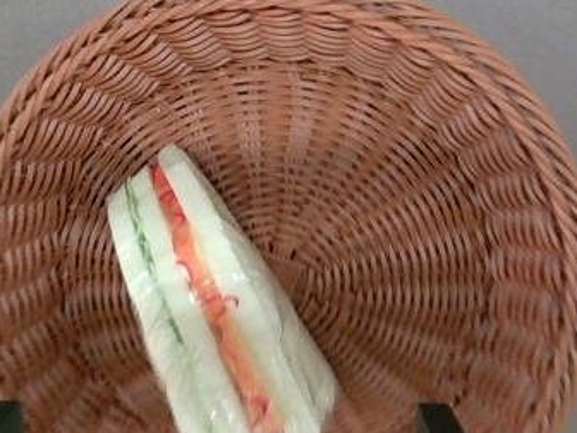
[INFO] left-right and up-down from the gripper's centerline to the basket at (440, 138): 9.4 cm right, 5.5 cm up.
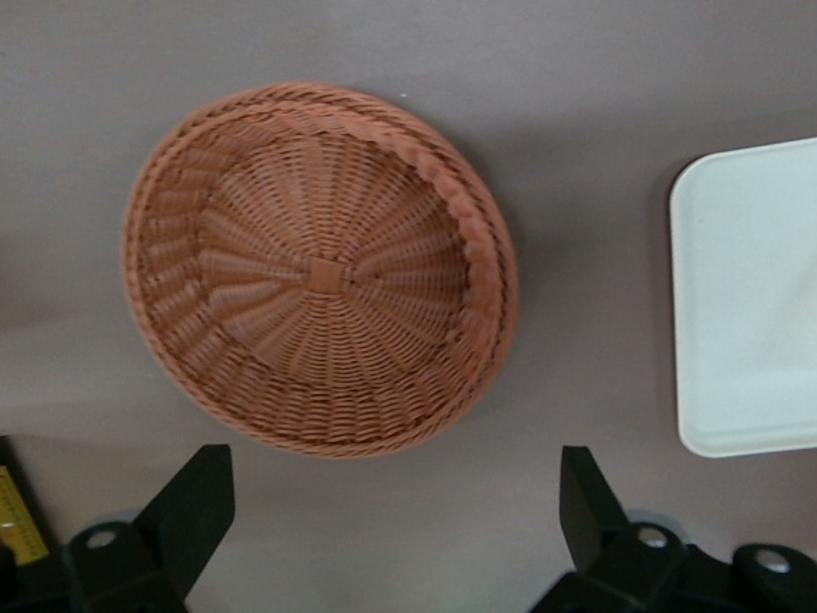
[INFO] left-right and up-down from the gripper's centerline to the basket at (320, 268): 8.3 cm left, 1.1 cm up.
